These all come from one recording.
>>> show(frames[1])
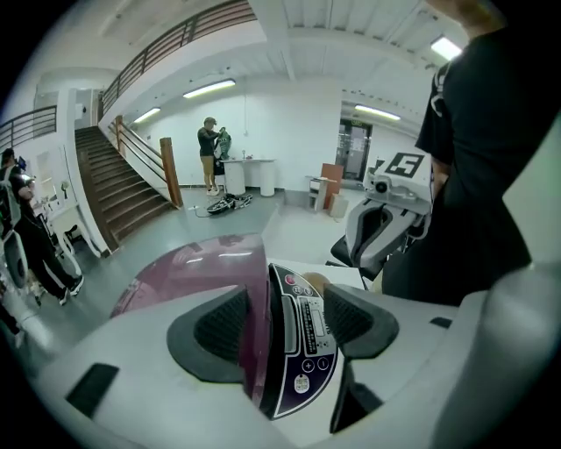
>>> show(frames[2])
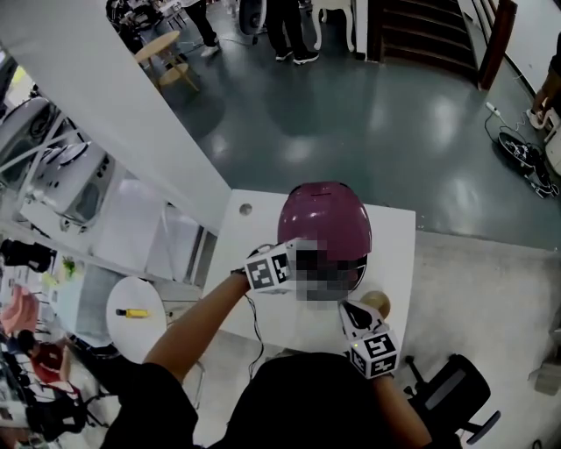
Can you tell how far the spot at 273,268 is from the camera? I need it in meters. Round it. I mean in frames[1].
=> That's 0.2 meters.
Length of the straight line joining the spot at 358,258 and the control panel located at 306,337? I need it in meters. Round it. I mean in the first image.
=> It's about 0.1 meters.
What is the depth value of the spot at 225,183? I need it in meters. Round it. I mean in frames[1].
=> Around 2.7 meters.
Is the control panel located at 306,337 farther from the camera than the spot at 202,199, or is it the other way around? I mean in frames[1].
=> The farther one is the spot at 202,199.
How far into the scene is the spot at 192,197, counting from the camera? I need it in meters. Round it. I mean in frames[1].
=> It's roughly 2.6 meters from the lens.
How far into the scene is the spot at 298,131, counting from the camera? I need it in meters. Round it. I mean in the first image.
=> Depth: 2.4 meters.
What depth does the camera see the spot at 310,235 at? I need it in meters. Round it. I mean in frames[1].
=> I'd estimate 2.0 meters.
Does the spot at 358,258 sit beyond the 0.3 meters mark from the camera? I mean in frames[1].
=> nope
